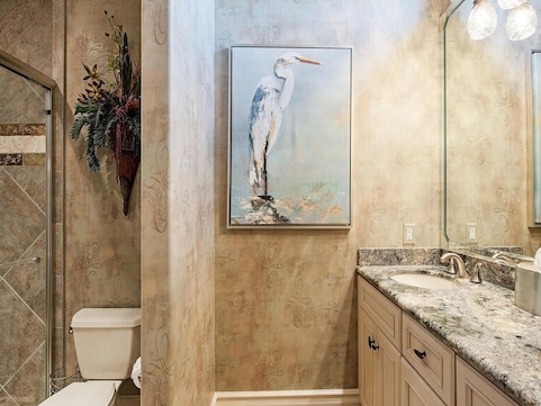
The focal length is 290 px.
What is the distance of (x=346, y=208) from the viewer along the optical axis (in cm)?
176

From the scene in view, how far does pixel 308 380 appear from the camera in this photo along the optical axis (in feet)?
5.83

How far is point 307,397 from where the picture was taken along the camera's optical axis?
176 cm

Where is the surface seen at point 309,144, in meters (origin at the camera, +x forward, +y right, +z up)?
(1.77, 0.24, 0.35)

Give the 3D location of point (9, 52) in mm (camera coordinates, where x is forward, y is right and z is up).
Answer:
(1867, -1582, 918)

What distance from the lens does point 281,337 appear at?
1.79 metres

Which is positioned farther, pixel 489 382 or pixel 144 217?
pixel 144 217

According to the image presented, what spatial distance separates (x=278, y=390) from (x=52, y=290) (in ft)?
4.92

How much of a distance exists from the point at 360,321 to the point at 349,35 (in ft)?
5.69

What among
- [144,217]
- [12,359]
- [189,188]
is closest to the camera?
[144,217]

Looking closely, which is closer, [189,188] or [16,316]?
[189,188]

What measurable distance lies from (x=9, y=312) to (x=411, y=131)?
2.61m

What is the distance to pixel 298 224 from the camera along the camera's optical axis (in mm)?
1774

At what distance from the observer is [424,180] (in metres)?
1.80

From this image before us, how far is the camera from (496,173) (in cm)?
140

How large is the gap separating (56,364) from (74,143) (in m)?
1.35

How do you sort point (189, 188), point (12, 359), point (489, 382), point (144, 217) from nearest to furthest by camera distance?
1. point (489, 382)
2. point (144, 217)
3. point (189, 188)
4. point (12, 359)

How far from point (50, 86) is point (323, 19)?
5.59ft

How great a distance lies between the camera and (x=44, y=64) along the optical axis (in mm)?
1865

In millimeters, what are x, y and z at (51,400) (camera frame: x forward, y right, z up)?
(1404, -1013, -919)

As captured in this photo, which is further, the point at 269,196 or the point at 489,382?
the point at 269,196

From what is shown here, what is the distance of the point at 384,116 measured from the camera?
180 centimetres

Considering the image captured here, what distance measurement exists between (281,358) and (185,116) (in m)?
1.48
